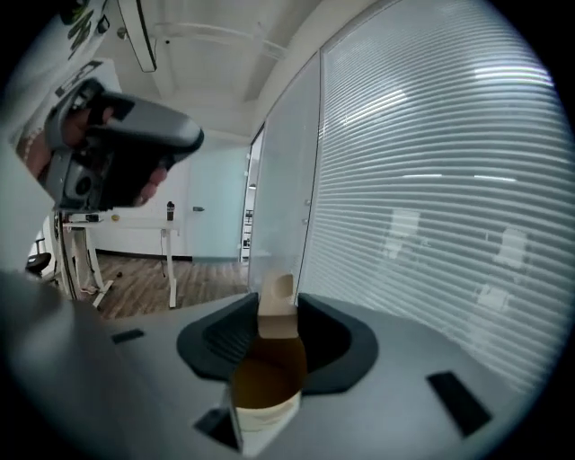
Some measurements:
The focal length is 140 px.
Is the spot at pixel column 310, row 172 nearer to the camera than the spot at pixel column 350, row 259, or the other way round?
spot at pixel column 350, row 259
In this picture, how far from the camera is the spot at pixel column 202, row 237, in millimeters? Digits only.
2172
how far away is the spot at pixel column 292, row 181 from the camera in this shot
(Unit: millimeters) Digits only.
811
